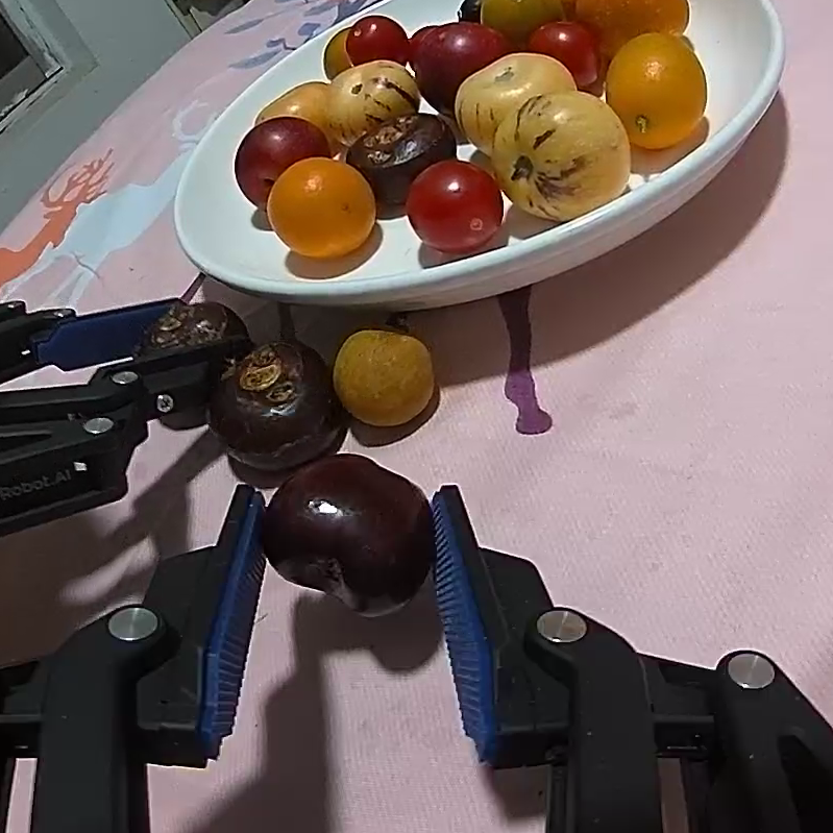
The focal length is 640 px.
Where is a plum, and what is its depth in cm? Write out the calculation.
Pixel: (347, 531)
Endpoints: (325, 593), (381, 466)
Size in pixels = √((381 − 325)² + (593 − 466)²) = 139 px
True size ≈ 2.6 cm
Distance = focal length × true size ÷ size in pixels = 640 × 2.6 ÷ 139 = 12.0 cm
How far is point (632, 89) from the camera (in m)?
0.173
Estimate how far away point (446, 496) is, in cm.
11.5
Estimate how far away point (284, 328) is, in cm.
22.8
